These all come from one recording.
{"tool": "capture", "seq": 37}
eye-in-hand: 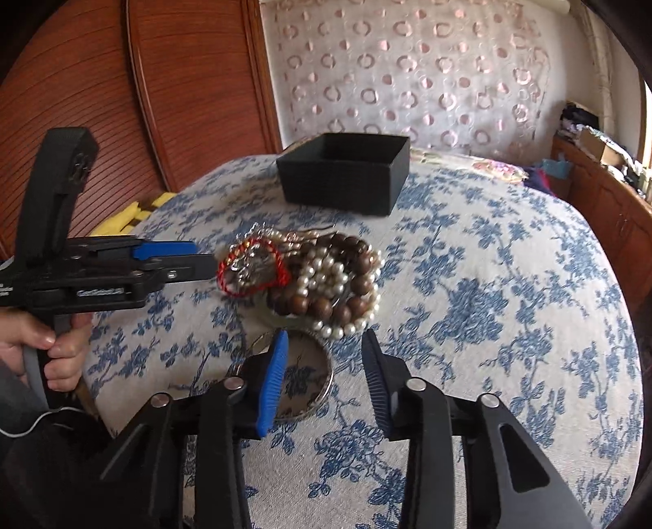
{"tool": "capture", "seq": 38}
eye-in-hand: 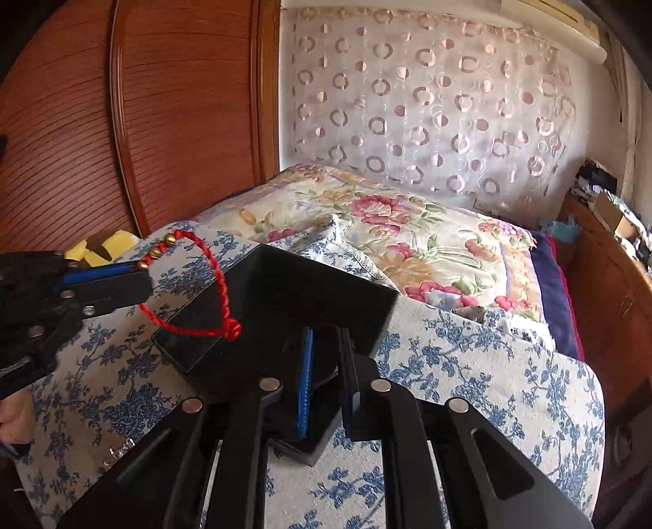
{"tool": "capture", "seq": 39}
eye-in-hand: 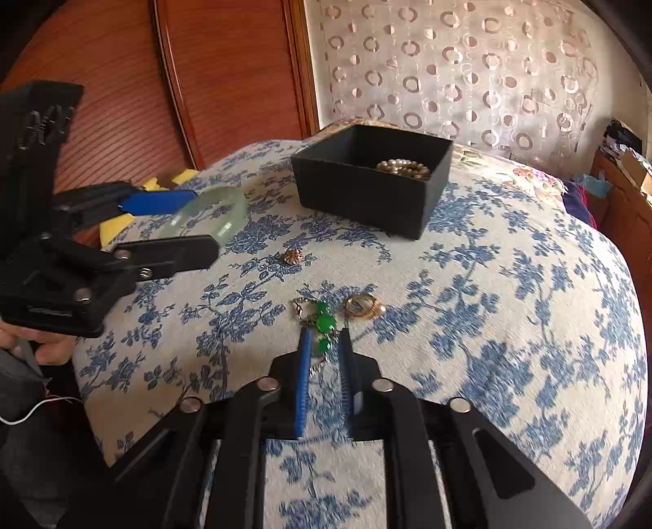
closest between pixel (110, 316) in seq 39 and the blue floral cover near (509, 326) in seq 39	The blue floral cover near (509, 326) in seq 39.
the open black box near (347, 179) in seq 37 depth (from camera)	24 centimetres.
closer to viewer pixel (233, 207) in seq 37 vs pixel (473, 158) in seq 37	Pixel (233, 207) in seq 37.
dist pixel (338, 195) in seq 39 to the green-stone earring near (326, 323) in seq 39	12 centimetres.
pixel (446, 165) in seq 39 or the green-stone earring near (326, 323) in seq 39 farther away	Pixel (446, 165) in seq 39.
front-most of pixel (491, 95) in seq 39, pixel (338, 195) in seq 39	Pixel (338, 195) in seq 39.
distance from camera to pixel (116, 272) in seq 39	8 centimetres.
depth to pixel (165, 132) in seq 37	71 centimetres.
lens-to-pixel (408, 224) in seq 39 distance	19 centimetres.
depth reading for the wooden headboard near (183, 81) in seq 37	68 centimetres.
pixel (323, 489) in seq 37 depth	9 centimetres.
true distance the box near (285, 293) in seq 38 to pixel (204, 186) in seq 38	96 centimetres.
